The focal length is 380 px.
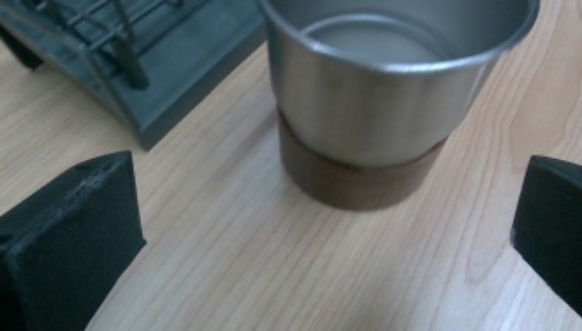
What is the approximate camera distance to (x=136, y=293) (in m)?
0.143

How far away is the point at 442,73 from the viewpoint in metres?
0.086

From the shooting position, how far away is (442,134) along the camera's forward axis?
0.388 feet

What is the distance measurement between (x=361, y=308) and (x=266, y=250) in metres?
0.041

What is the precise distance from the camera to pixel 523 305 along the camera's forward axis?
14.0 centimetres

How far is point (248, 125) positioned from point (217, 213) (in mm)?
46

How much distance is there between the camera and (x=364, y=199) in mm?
150

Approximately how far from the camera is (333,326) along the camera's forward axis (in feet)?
0.449

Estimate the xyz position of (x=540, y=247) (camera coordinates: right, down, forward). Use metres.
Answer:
(0.054, 0.018, 0.082)

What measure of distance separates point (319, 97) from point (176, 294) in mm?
92

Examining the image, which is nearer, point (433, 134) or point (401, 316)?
point (433, 134)

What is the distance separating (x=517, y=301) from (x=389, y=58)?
0.335 ft

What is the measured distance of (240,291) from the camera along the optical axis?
0.143 metres

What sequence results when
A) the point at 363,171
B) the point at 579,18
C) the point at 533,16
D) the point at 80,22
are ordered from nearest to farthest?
the point at 533,16
the point at 363,171
the point at 80,22
the point at 579,18

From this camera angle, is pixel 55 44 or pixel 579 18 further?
pixel 579 18

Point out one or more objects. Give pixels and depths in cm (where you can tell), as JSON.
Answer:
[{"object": "steel cup", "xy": [384, 76], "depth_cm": 8.8}, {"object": "basket", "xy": [129, 41]}]

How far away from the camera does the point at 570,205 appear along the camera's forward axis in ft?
0.241

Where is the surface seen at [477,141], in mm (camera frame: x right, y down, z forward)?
(87, -11, 177)
